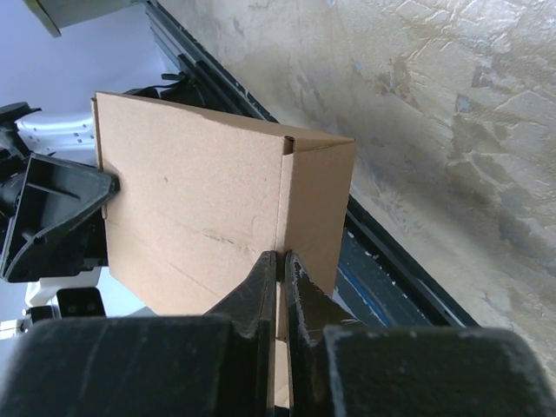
How far is it from the spot at pixel (40, 90) over to the spot at pixel (529, 90)?
A. 371 mm
B. 814 mm
Answer: B.
How far does the spot at pixel (287, 115) lie from the point of view of this shot?
A. 483 mm
B. 329 mm
C. 224 mm
Answer: B.
Given the spot at pixel (140, 243) and the spot at pixel (228, 138), return the one farther from the camera.
A. the spot at pixel (228, 138)
B. the spot at pixel (140, 243)
Answer: B.
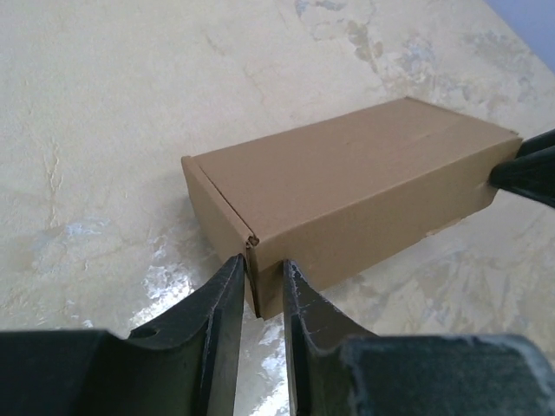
How far is it from the spot at pixel (221, 152) over to the spot at pixel (72, 308)?
A. 123 mm
B. 256 mm
C. 59 mm
D. 534 mm
Answer: A.
How far does the spot at pixel (146, 60) lie from the point of view of this shot?
A. 268 mm
B. 153 mm
C. 468 mm
Answer: A.
Given the spot at pixel (356, 22) and the spot at pixel (72, 308), return the one farther from the camera.
A. the spot at pixel (356, 22)
B. the spot at pixel (72, 308)
Answer: A.
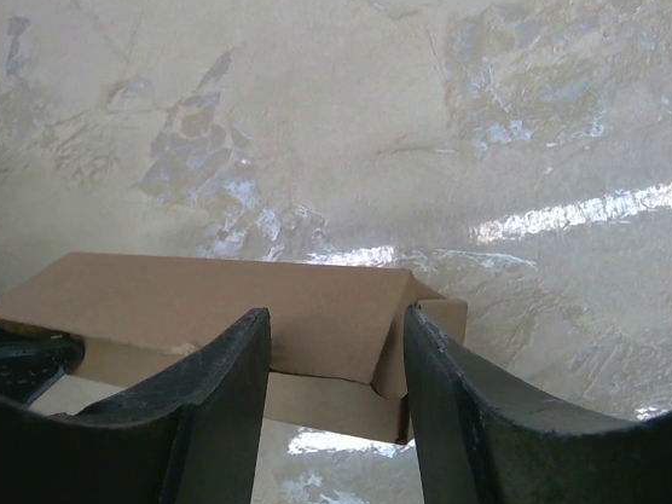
How far is it from the spot at pixel (639, 87) over to the spot at pixel (555, 490)?
A. 125 mm
B. 230 mm
Answer: B.
How far does the spot at pixel (639, 87) lie from the point of view of this shot?
A. 220 mm
B. 1246 mm
C. 699 mm
D. 392 mm
Answer: A.
Given the spot at pixel (387, 71) and the spot at pixel (208, 277), return the one farther from the camera.
A. the spot at pixel (208, 277)
B. the spot at pixel (387, 71)
Answer: B.
